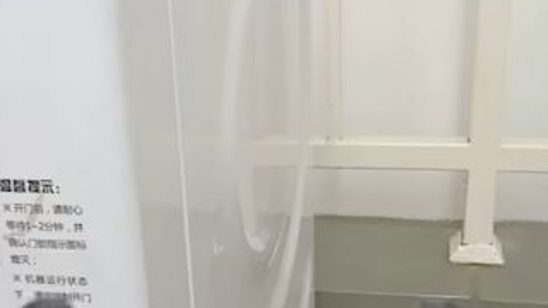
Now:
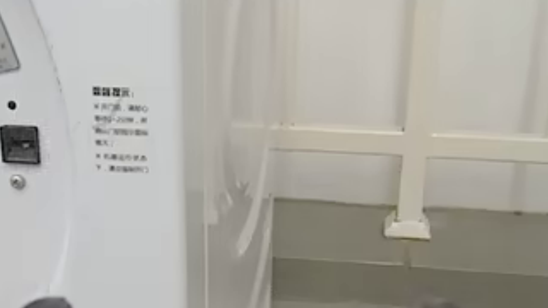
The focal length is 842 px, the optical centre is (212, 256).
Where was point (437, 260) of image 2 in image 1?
[510, 292]
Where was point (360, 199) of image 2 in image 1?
[421, 215]
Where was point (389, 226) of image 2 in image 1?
[455, 251]
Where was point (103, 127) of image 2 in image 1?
[20, 237]
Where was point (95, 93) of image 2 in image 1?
[4, 188]
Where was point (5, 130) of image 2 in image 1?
out of view
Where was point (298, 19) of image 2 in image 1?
[343, 20]
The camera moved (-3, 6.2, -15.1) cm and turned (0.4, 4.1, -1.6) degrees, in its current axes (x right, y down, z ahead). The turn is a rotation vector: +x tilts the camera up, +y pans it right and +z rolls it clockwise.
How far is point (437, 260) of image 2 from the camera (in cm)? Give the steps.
Match in image 1: (510, 292)
Lens distortion: small
Corrected for the turn = (510, 292) rotated by (-0.4, -4.1, 1.6) degrees = (443, 304)
Disparity in y = 304 − 260 = 44 px
Pixels from centre = 304 − 256 = 48 px
Depth = (focal length × move down − pixels from centre × move ahead) / disparity = (842 × 6.2 − 48 × (-15.1)) / 44 = (5220.4 − (-724.8)) / 44 = 5945.2 / 44 = 135.1 cm
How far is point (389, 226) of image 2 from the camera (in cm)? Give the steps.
Match in image 1: (455, 251)
Lens distortion: small
Corrected for the turn = (455, 251) rotated by (-0.4, -4.1, 1.6) degrees = (391, 263)
Disparity in y = 263 − 226 = 37 px
Pixels from centre = 263 − 256 = 7 px
Depth = (focal length × move down − pixels from centre × move ahead) / disparity = (842 × 6.2 − 7 × (-15.1)) / 37 = (5220.4 − (-105.7)) / 37 = 5326.1 / 37 = 143.9 cm
